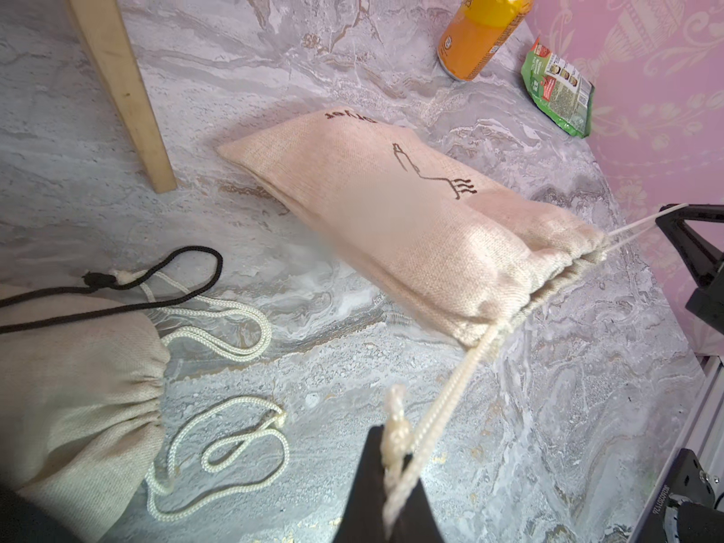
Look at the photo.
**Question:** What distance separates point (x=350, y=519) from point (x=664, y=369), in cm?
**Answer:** Around 58.3 centimetres

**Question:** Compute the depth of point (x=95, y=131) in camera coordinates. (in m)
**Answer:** Around 0.236 metres

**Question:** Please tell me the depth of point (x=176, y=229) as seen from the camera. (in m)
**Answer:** Around 0.239 metres

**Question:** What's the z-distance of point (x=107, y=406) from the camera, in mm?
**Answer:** Around 170 millimetres

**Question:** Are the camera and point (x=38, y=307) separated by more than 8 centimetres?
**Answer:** Yes

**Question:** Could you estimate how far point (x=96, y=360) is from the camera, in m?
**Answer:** Around 0.162 metres

